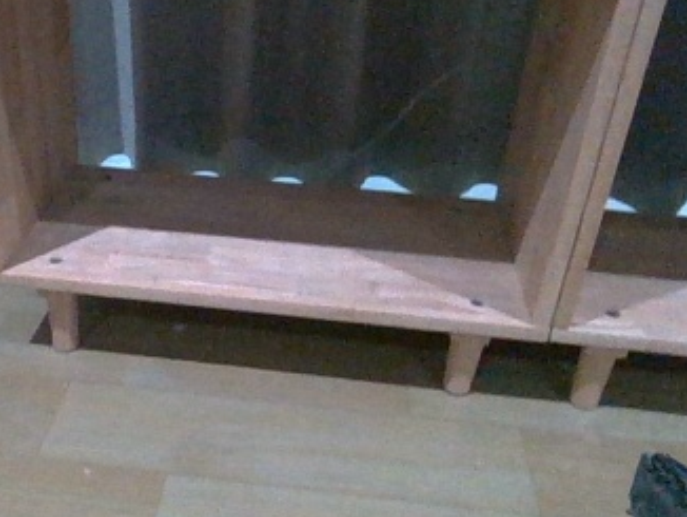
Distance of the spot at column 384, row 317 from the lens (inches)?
36

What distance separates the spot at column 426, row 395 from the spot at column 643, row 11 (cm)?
44

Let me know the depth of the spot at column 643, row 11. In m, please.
0.73

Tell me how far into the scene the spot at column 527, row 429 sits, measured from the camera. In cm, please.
92

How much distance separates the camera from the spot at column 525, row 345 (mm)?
1030

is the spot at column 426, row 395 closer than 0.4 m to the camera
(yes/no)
no

